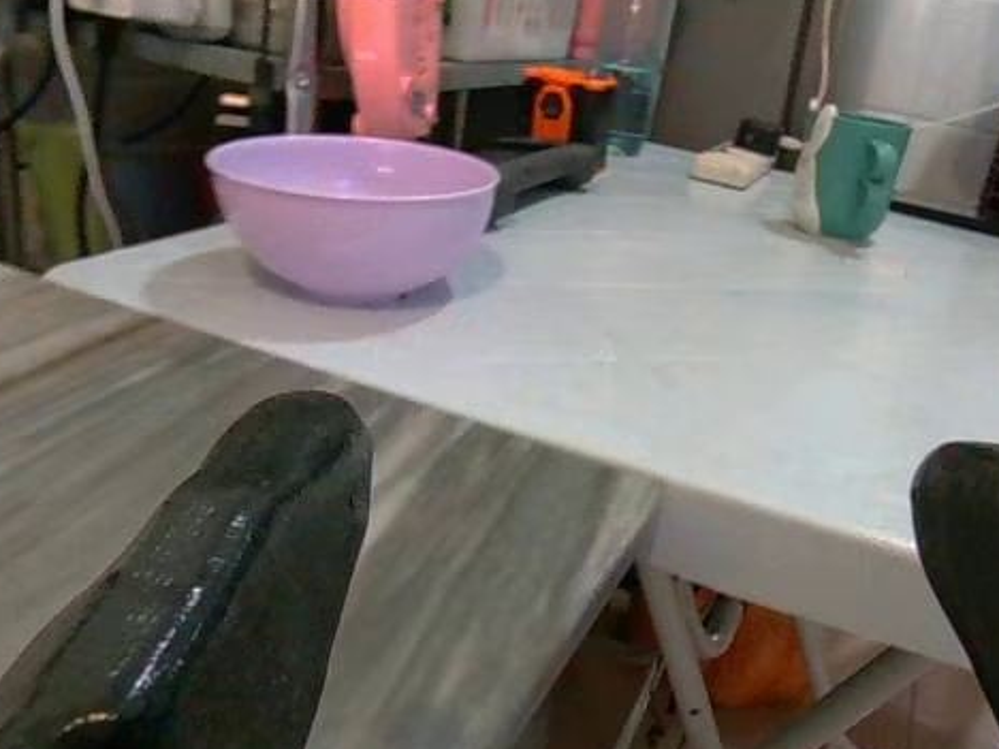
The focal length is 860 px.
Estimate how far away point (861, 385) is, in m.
0.43
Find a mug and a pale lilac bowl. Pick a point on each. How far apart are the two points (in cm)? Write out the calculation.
Mug: at (861, 156), depth ≈ 66.9 cm
Pale lilac bowl: at (404, 229), depth ≈ 40.9 cm
Gap in the image plane ≈ 31.5 cm
Depth gap = 66.9 - 40.9 = 26.0 cm
Distance = √(gap in the image plane² + depth gap²) = √(31.5² + 26.0²) = 40.8 cm
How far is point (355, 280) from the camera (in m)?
0.42
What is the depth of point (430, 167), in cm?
50.5
